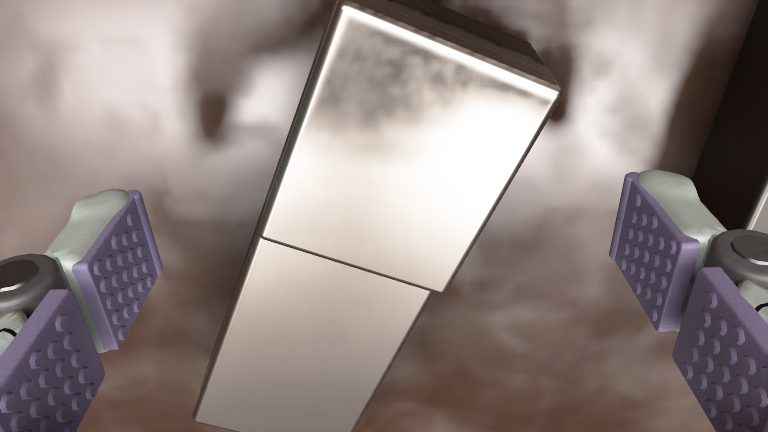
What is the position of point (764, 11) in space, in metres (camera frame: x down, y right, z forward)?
(-0.049, 0.091, 0.144)

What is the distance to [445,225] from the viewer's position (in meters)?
0.142

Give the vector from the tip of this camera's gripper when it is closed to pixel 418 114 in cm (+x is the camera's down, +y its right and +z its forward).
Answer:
(-2.2, 0.7, -1.3)

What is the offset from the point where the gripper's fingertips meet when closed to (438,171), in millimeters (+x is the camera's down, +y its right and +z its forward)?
(-11, 12, -6)

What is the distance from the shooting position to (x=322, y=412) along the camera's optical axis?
18.7 cm

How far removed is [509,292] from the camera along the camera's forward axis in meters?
0.198

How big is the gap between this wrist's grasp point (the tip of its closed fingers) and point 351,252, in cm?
1.3

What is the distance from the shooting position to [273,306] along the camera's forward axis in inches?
6.46

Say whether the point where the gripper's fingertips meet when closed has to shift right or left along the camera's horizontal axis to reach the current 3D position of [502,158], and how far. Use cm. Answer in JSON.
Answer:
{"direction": "right", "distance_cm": 2.6}

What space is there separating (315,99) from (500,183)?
0.148 ft

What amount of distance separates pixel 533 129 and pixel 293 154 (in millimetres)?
52

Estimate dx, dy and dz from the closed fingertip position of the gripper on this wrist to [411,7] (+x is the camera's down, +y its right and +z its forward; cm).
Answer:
(-4.6, 0.6, -0.8)

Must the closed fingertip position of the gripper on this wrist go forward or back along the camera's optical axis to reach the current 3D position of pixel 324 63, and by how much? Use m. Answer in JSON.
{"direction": "back", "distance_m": 0.019}

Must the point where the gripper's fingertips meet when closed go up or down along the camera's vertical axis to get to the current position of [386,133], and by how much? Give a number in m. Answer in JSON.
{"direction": "up", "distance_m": 0.019}

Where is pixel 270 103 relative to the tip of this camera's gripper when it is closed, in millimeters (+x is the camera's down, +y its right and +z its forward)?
(-31, -30, 21)

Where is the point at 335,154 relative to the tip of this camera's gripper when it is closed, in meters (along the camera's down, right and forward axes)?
(-0.014, -0.010, -0.008)

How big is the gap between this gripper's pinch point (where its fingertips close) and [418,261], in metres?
0.015

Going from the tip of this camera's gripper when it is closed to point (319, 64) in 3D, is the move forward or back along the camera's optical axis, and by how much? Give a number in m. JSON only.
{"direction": "back", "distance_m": 0.018}

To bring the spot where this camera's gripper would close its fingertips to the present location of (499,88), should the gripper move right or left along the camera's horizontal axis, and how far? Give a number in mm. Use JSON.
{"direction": "right", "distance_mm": 24}

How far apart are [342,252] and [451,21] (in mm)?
59
